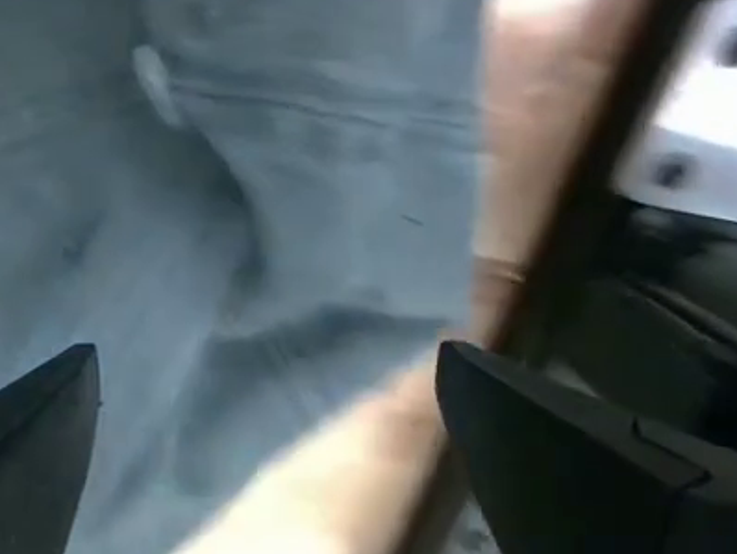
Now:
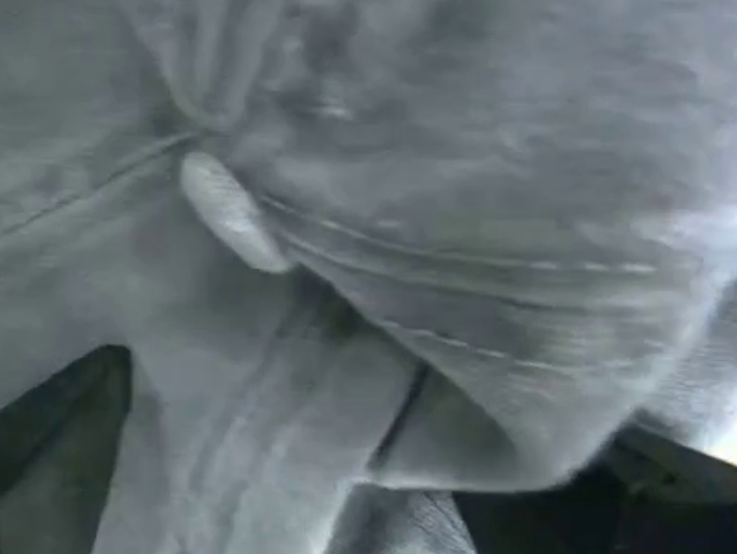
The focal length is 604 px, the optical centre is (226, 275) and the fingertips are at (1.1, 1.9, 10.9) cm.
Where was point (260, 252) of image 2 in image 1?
[165, 106]
